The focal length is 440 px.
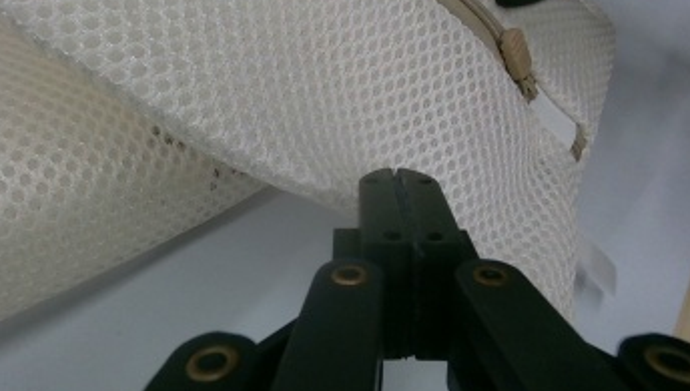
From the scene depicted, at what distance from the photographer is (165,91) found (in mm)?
90

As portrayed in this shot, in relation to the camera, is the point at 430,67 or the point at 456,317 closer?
the point at 456,317

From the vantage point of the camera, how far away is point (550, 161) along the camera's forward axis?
160 mm

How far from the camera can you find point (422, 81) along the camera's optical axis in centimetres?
12.7

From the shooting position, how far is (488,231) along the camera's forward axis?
0.426ft

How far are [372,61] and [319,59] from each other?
0.65 inches

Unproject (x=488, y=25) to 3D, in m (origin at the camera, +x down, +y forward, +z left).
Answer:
(-0.058, 0.145, -0.049)

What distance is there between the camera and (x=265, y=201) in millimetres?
158

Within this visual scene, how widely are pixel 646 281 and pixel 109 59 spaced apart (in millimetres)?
213

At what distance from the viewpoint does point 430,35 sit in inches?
5.05

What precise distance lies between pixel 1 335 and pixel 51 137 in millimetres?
53

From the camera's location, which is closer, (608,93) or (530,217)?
(530,217)

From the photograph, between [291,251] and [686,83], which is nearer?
[291,251]

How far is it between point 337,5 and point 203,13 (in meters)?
0.037

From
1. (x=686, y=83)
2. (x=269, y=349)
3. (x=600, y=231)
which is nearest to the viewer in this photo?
(x=269, y=349)

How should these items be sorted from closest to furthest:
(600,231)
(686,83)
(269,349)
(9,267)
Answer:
(269,349) → (9,267) → (600,231) → (686,83)

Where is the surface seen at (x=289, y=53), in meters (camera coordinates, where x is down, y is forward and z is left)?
(-0.035, 0.107, 0.014)

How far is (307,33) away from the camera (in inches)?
4.34

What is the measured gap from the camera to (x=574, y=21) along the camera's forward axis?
0.582ft

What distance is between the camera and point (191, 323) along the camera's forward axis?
0.449 feet

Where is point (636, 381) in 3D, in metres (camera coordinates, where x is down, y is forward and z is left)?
(0.023, 0.055, -0.037)

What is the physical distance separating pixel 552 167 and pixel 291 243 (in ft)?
0.325

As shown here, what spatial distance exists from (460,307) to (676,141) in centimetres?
23.3
